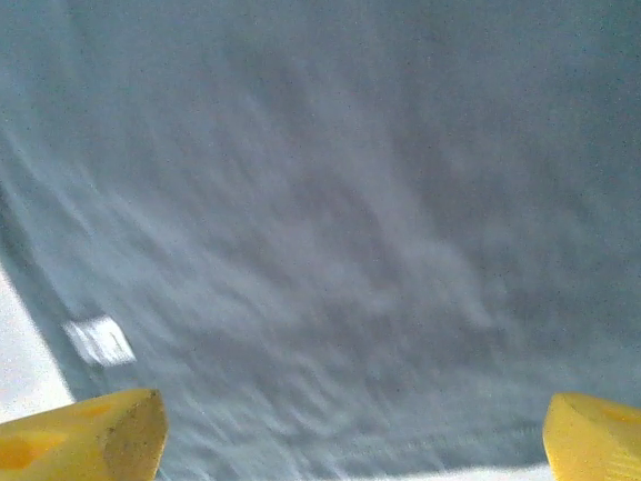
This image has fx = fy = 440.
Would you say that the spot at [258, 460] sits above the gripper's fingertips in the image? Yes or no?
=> no
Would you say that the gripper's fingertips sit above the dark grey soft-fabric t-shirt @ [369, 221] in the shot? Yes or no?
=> no
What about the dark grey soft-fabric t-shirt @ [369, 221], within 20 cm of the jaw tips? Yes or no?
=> yes
